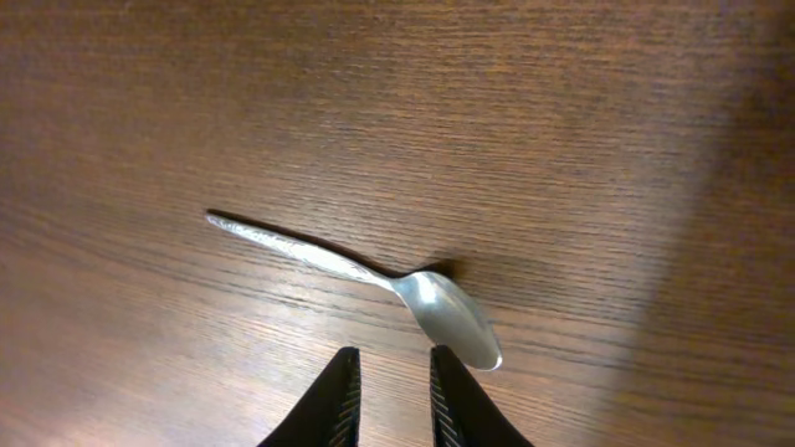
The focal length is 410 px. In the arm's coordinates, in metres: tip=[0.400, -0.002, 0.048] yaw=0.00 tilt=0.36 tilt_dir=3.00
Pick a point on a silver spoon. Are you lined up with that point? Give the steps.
Silver spoon: pixel (445, 311)
Going straight down, the gripper lands at: (450, 264)
Error right in the picture ≈ 0.000 m
Error up in the picture ≈ -0.016 m
Picture right, in the arm's axes = (cos(yaw), sin(yaw)) = (cos(0.00), sin(0.00)) = (1.000, 0.000)
Picture up, in the arm's axes = (-sin(yaw), cos(yaw)) = (0.000, 1.000)
Move = error right × picture right + error up × picture up = 0.000 × (1.000, 0.000) + (-0.016) × (0.000, 1.000) = (0.000, -0.016) m
New position = tip + move = (0.400, -0.002) + (0.000, -0.016) = (0.400, -0.018) m
Length of the move = √(0.000² + (-0.016)²) = 0.016 m
Lined up (within 0.02 m)? 0.016 < 0.02, so yes
